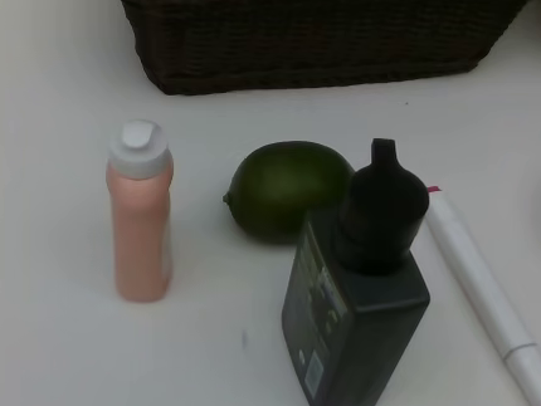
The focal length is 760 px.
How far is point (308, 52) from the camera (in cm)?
51.4
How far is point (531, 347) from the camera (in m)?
0.407
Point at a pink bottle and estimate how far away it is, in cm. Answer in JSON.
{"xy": [141, 216], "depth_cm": 37.4}
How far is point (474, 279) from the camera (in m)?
0.435
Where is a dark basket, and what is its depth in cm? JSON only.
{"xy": [317, 47], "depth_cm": 51.0}
